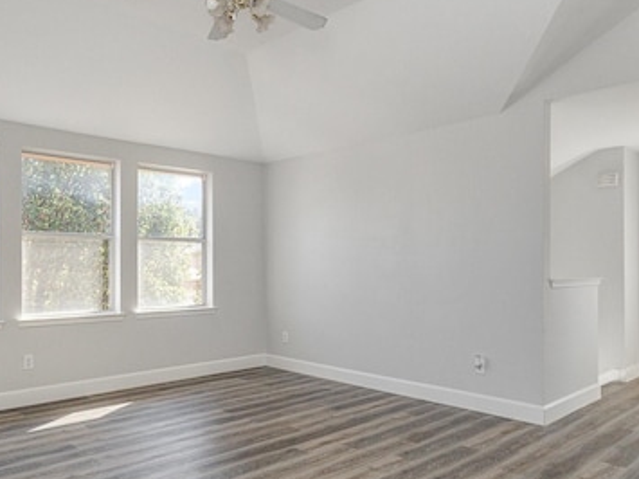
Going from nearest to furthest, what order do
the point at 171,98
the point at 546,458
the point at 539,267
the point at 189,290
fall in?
the point at 546,458 < the point at 539,267 < the point at 171,98 < the point at 189,290

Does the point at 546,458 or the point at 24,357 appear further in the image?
the point at 24,357

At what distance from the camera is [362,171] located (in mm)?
5708

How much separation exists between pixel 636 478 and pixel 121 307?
4556mm

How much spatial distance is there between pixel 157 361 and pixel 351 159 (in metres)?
3.00

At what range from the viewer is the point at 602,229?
603cm

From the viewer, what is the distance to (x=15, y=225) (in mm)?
4716

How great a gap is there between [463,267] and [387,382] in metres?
1.41

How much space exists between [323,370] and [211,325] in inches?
54.8

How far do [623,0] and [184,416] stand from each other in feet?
14.5

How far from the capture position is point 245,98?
557cm

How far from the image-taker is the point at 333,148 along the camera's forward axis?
5.98m

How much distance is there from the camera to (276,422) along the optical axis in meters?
4.27

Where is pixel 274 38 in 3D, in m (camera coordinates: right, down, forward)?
(-0.40, -1.72, 4.72)

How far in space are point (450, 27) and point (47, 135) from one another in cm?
366

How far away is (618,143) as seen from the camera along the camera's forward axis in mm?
5820

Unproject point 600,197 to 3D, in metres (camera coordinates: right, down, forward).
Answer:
(3.05, -0.45, 6.05)

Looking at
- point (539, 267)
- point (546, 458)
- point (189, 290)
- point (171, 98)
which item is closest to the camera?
point (546, 458)

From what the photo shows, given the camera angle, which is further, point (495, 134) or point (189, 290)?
point (189, 290)

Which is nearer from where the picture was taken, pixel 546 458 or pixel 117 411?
pixel 546 458

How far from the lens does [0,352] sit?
456 cm

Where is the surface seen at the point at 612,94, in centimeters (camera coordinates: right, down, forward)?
(220, -108, 422)

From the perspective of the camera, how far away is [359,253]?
568 centimetres
